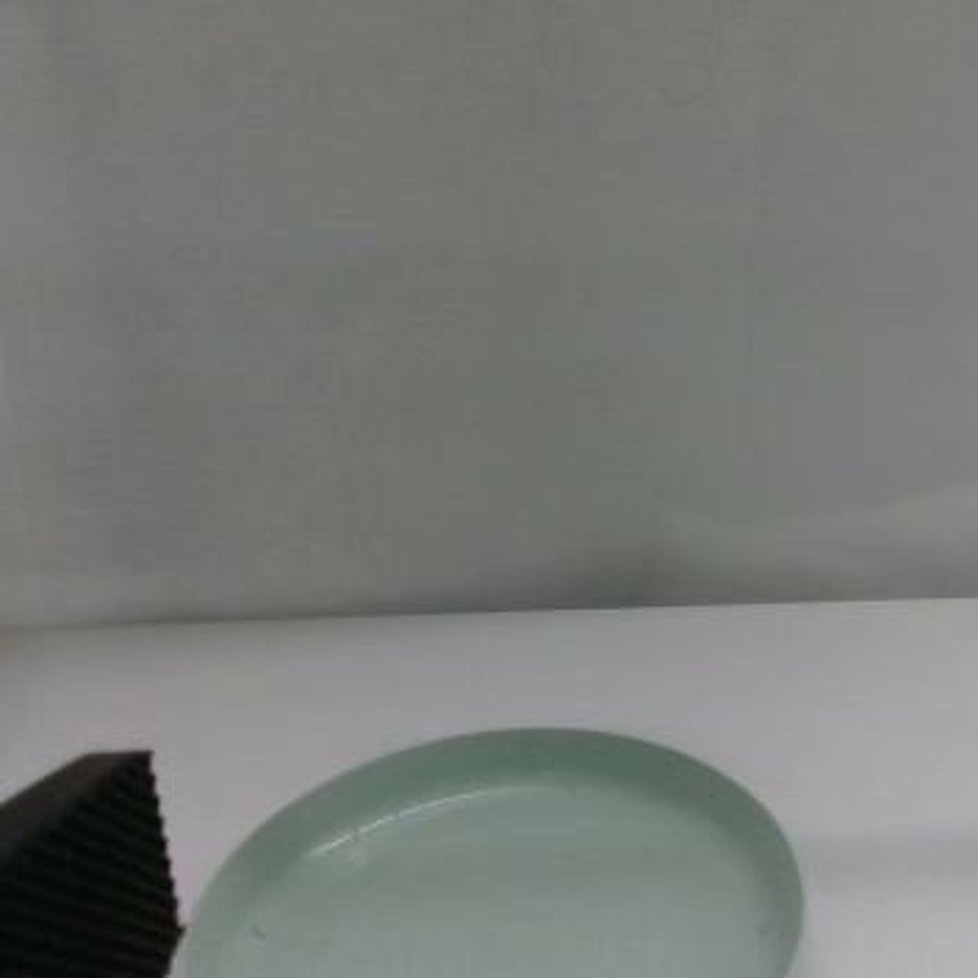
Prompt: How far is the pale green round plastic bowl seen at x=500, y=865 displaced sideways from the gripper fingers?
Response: About 5.6 centimetres left.

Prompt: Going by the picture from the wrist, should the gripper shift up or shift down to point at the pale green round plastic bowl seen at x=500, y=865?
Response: Move down in the image.

